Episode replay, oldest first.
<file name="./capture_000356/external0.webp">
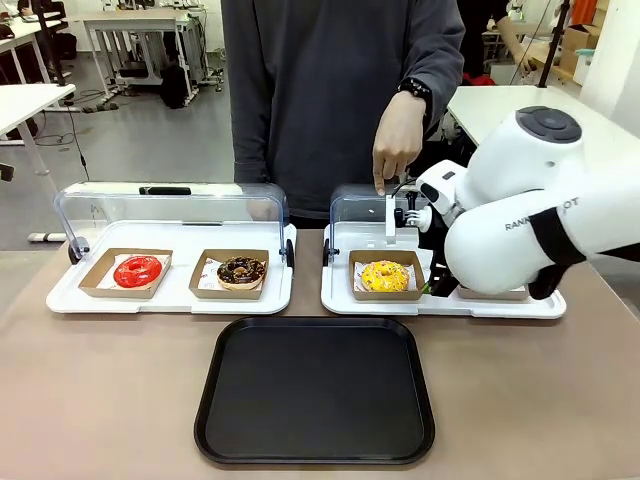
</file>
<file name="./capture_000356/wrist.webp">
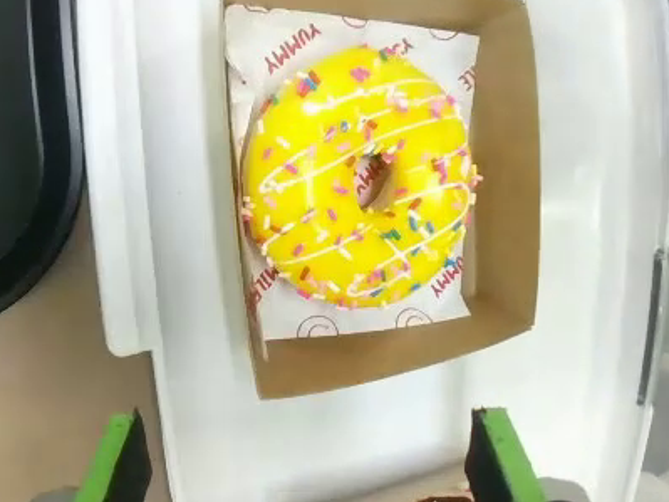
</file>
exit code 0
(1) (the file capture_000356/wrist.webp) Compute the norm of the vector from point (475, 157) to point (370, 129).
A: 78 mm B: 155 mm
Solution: A
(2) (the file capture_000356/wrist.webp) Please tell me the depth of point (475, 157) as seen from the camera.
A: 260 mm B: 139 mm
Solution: A
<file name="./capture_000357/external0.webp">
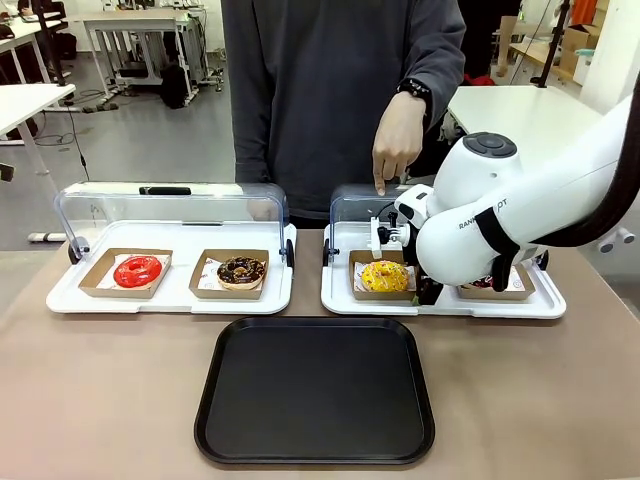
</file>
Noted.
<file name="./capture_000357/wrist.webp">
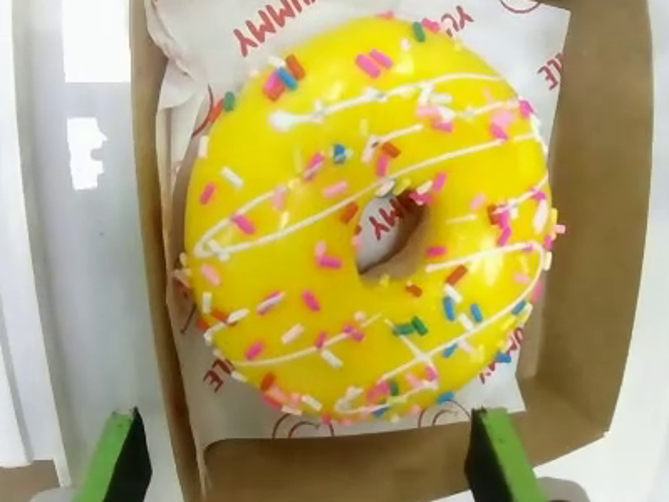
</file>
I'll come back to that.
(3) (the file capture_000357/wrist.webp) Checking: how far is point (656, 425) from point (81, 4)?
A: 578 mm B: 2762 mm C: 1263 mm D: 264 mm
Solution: D
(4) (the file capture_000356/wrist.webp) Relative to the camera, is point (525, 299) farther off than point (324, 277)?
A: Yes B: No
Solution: A
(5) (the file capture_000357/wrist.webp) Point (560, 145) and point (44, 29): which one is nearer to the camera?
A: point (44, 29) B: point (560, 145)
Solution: A
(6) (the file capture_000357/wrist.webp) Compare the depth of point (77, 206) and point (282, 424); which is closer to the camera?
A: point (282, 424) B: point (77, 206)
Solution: B
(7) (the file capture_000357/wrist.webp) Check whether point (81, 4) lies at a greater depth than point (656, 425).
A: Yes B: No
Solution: B
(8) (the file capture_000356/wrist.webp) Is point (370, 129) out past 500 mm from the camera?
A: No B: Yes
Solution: A
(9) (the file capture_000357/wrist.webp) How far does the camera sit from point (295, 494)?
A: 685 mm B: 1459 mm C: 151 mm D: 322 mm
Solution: C
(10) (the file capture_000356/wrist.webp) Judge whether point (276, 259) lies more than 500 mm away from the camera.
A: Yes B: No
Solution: B
